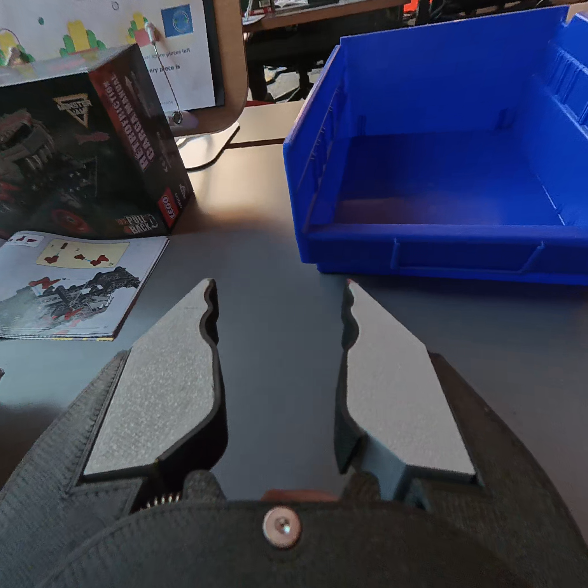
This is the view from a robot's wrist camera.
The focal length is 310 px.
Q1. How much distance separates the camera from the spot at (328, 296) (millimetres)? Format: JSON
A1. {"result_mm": 240}

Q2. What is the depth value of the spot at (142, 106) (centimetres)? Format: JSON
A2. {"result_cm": 29.0}

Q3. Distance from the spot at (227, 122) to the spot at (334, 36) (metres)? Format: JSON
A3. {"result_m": 1.403}

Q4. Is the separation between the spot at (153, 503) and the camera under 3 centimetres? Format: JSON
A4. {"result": false}

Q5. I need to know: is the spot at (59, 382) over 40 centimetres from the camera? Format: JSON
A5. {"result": false}

